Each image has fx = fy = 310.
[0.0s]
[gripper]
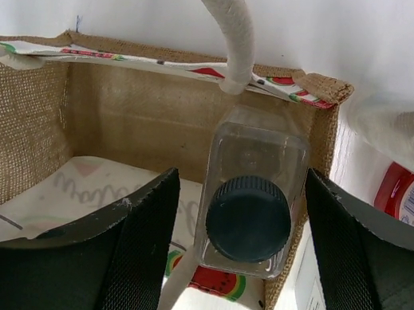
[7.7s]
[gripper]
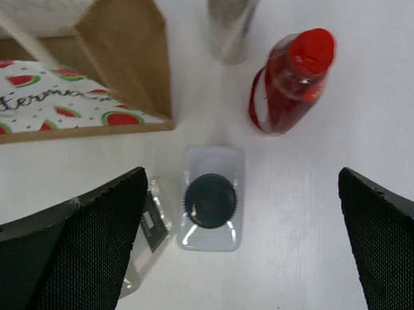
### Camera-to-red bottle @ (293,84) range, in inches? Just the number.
8.8

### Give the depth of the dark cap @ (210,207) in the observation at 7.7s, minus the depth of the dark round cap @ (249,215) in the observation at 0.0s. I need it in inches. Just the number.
2.8

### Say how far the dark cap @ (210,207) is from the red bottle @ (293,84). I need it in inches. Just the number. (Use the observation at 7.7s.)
4.0

